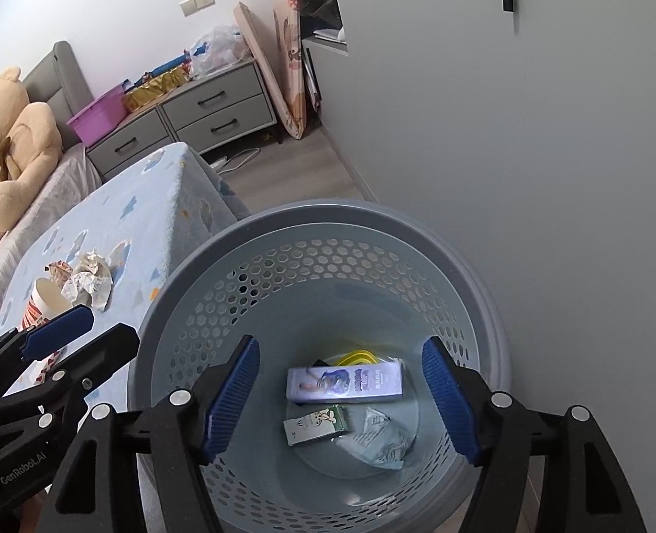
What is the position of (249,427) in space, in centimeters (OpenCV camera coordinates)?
(-9.5, 18.8, 30.0)

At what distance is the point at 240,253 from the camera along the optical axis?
0.841 feet

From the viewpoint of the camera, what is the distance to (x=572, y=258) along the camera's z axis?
7.60 inches

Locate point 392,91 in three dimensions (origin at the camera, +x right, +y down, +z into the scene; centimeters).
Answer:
(10.9, -30.6, 43.8)

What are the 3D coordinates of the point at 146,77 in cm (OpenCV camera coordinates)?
(-93.8, -95.0, 104.6)

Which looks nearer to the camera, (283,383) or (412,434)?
(412,434)

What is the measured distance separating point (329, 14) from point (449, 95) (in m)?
0.941

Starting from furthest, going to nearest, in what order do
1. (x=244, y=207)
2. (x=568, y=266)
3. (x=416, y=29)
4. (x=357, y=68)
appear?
(x=244, y=207), (x=357, y=68), (x=416, y=29), (x=568, y=266)

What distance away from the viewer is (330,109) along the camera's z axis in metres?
0.996

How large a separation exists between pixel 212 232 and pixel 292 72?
1024 millimetres

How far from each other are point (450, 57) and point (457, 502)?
1.270 ft

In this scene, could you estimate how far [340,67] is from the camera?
650 mm

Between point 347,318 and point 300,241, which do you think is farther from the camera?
point 347,318

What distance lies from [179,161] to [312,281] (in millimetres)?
357

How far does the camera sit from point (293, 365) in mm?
376

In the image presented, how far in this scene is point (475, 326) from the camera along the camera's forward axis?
15.5cm

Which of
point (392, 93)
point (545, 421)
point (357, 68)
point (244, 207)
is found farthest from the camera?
point (244, 207)

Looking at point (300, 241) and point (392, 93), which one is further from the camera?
point (392, 93)

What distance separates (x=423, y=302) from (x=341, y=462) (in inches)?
9.85

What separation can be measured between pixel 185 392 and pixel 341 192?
0.981m

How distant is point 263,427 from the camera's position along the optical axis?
328mm

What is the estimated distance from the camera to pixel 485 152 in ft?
0.895

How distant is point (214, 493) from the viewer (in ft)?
0.491
